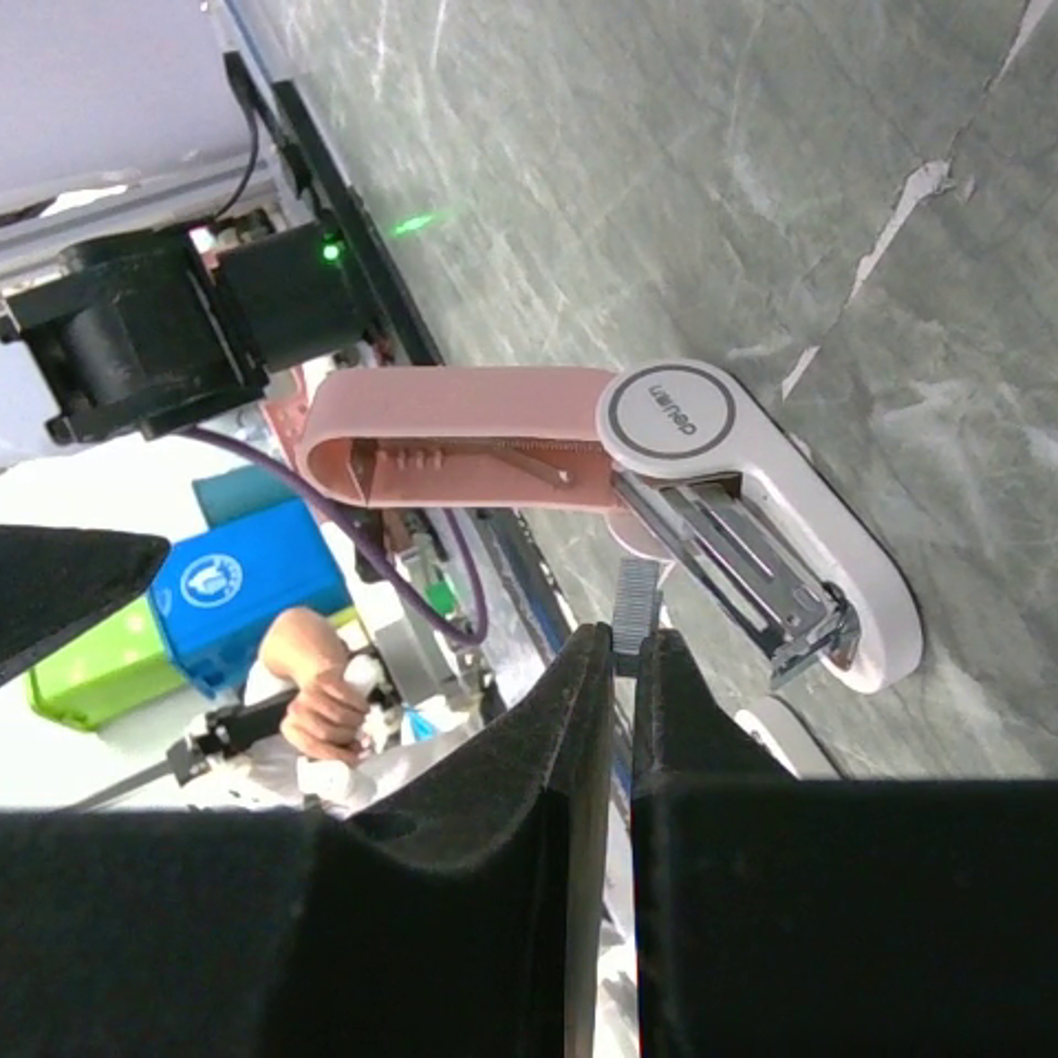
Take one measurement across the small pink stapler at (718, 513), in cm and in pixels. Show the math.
True size ≈ 10.1 cm
Opposite edges: (371, 368), (912, 595)
Size in the image = √((912 − 371)² + (595 − 368)²) = 587 px
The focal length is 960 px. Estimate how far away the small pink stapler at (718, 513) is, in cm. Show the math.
Distance = focal length × true size ÷ size in the image = 960 × 10.1 ÷ 587 = 16.5 cm
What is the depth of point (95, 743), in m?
2.628
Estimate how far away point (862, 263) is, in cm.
11.9
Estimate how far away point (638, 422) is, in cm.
15.9
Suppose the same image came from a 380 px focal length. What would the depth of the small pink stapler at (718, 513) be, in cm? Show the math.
Distance = focal length × true size ÷ size in the image = 380 × 10.1 ÷ 587 = 6.5 cm
